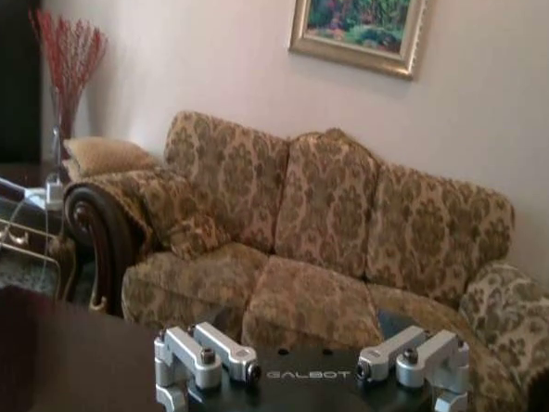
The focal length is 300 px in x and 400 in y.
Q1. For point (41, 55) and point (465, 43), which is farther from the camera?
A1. Point (41, 55).

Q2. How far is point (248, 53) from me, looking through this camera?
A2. 2.04 metres.

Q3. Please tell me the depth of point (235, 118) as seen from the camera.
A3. 2.10 metres.

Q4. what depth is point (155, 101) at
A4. 2.18 metres.

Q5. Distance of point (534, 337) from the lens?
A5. 1.13 metres.

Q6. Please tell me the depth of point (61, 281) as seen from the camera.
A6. 1.51 metres.

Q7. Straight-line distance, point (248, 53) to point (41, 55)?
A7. 1.56 metres.

